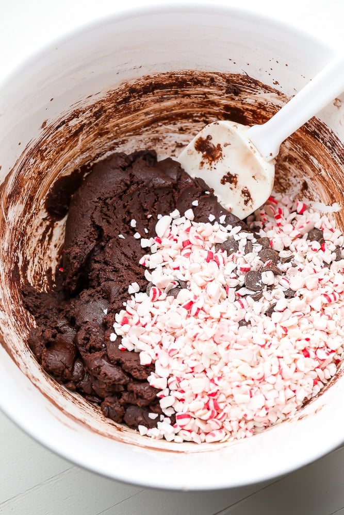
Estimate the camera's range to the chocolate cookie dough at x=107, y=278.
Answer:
~38.3 cm
